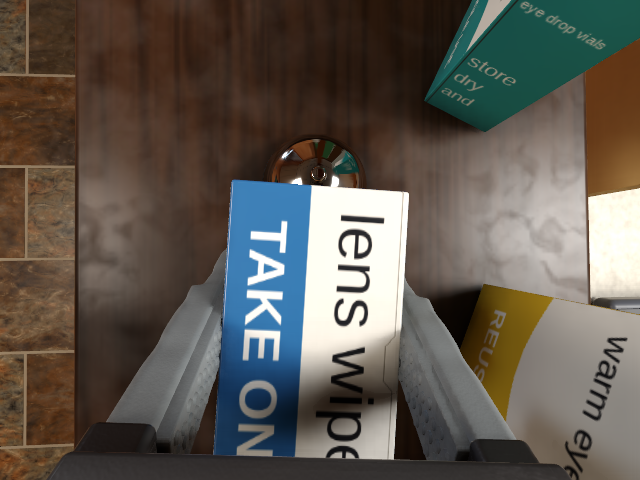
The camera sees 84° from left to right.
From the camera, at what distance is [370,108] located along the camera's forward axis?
0.30 metres

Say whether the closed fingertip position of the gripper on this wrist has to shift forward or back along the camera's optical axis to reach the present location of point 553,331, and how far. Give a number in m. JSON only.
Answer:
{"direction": "forward", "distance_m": 0.044}

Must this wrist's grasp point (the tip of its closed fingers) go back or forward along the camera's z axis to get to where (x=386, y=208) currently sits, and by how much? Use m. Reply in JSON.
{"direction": "back", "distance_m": 0.054}

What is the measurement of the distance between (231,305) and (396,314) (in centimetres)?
5.2

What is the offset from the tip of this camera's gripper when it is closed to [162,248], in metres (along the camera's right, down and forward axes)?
(-0.123, -0.007, 0.121)

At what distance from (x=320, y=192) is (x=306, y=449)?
0.264 ft

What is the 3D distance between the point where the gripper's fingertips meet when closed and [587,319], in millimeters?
153

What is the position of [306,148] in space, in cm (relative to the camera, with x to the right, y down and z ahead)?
(-1.0, -6.5, 25.3)

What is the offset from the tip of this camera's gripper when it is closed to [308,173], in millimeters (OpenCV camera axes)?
(-3, -59, 79)

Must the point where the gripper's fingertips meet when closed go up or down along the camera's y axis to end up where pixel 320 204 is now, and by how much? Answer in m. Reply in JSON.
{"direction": "up", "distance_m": 0.025}

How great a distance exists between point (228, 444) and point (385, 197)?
9.1 centimetres

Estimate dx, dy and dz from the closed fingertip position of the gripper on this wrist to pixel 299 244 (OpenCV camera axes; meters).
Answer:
(-0.002, -0.012, -0.056)

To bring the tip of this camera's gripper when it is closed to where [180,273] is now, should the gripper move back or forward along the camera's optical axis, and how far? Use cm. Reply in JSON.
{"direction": "forward", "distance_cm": 12.1}

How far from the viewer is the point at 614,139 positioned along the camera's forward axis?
447 millimetres

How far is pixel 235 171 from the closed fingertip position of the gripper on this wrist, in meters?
0.16

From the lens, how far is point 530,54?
0.21 metres

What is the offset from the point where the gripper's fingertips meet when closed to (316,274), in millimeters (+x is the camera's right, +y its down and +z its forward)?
(4, -3, -56)

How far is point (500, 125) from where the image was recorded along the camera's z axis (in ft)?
1.01

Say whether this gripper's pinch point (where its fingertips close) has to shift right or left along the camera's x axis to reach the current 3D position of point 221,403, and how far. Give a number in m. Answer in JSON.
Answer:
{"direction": "left", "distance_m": 0.025}

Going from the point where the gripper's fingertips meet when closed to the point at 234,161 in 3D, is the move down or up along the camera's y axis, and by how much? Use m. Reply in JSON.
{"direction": "up", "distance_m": 0.078}
